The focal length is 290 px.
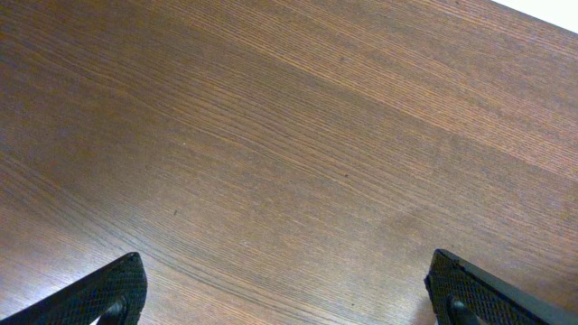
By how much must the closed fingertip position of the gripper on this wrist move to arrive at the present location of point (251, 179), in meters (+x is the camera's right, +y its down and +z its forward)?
(-0.043, -0.015, 0.242)

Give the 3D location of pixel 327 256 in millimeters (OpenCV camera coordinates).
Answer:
(43, 107, 335)

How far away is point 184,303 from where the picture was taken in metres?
0.342

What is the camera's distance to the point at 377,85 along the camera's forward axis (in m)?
0.332

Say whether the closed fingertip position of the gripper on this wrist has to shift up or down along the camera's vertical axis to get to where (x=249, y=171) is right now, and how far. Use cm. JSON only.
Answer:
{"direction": "up", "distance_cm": 2.5}

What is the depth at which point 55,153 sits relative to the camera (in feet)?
1.130

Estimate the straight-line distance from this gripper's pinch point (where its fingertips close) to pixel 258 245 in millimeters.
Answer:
252

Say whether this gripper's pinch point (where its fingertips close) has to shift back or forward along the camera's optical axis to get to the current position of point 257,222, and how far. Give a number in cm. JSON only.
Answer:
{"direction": "forward", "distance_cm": 24.2}

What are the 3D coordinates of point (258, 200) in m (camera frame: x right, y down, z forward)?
(-0.035, 0.043, 0.337)

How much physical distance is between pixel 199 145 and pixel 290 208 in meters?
0.128

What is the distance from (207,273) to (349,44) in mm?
310

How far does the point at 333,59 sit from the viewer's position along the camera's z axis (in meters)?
0.333

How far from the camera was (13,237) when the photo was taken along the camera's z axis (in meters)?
0.348

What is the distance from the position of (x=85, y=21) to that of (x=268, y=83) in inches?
9.05

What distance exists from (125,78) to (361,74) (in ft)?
0.897

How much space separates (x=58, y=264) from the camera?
1.136 ft

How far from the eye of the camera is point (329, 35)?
33.3 centimetres

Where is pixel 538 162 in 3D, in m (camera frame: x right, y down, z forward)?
(0.281, -0.001, 0.328)

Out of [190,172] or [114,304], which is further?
[190,172]

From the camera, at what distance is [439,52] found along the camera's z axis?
32.9 centimetres

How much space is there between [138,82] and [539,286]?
0.515 m

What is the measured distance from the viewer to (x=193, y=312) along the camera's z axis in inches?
13.45

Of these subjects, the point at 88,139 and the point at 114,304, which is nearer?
the point at 114,304

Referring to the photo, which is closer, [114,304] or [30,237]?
[114,304]

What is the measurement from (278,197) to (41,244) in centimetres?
29.0
